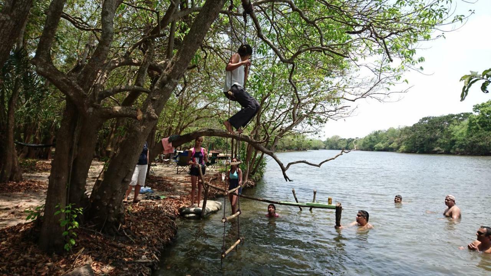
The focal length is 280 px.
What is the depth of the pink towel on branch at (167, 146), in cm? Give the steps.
Endpoints: (166, 137), (169, 153)
Real size ~ 34.2 cm
Apparent size = sqrt((169 - 166)**2 + (153 - 137)**2) = 16 px
Distance = focal length * real size / apparent size = 280 * 34.2 / 16 = 598.5 cm
